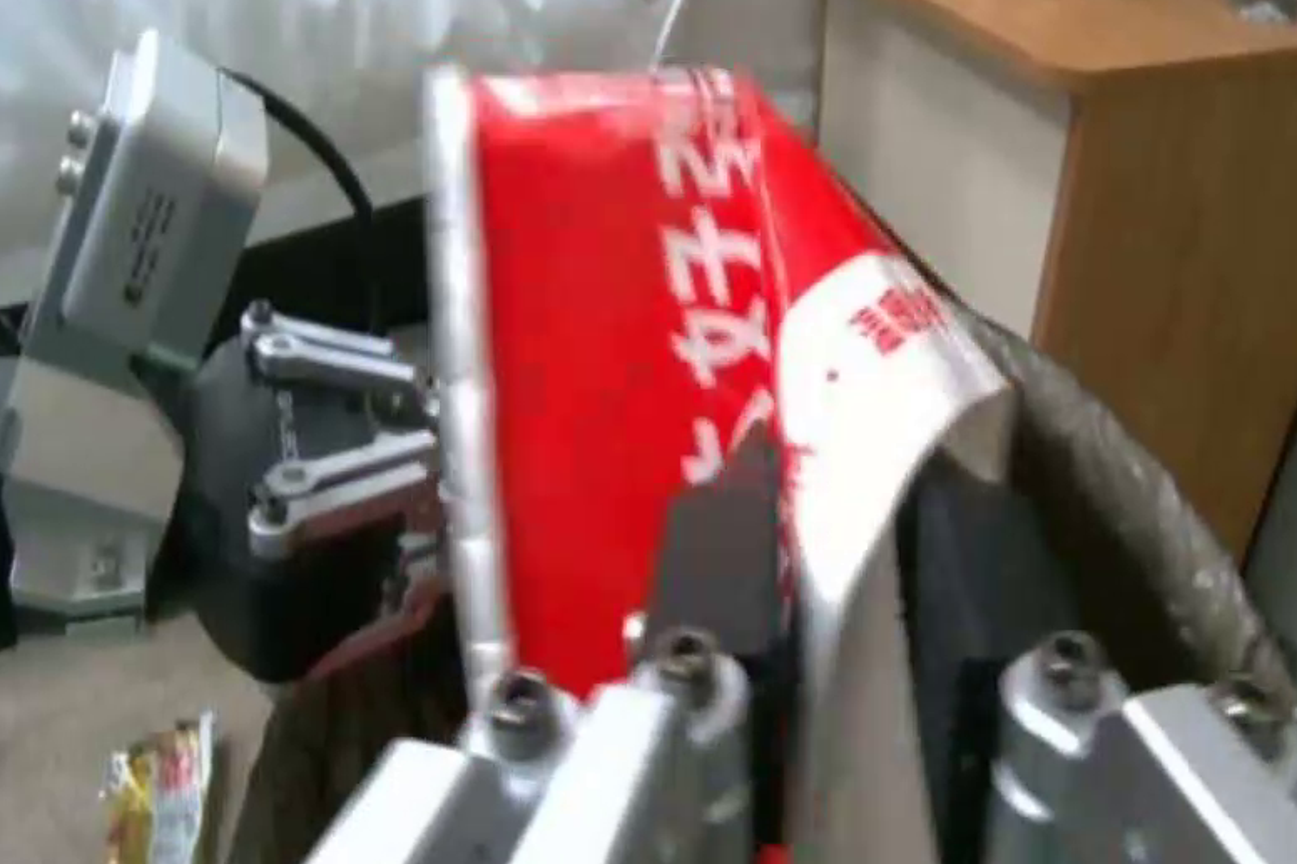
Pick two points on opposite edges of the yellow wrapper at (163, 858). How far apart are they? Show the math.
Physical size ~ 7.3 cm
Opposite edges: (107, 856), (206, 861)
Apparent size = sqrt((206 - 107)**2 + (861 - 856)**2) = 99 px
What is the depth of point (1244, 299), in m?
0.624
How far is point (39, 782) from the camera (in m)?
0.665
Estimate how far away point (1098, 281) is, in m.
0.556
